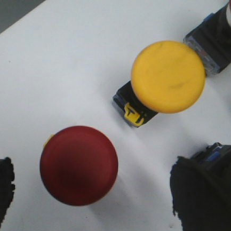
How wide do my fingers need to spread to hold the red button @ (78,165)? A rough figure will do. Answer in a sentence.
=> I'd estimate 4 centimeters.
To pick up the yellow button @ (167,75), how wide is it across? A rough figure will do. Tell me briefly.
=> Roughly 4 centimeters.
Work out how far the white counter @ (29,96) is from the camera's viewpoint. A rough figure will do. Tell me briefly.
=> Somewhere near 21 centimeters.
